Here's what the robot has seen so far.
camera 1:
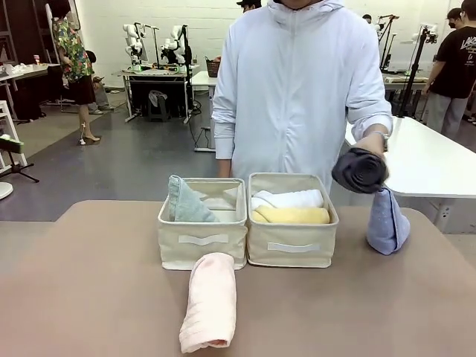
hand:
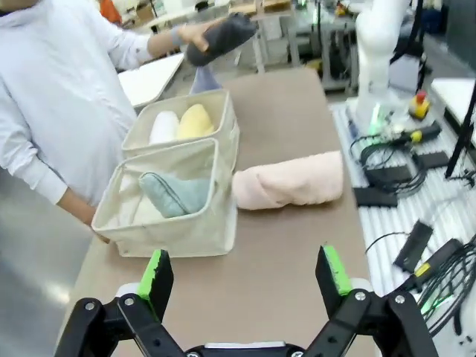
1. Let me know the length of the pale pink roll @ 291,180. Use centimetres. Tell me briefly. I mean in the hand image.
It measures roughly 23.8 cm.
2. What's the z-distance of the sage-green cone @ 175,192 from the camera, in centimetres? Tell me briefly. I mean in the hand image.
I'd say 48.2 cm.
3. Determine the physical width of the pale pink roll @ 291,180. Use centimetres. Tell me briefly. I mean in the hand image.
I'd put it at 9.1 cm.
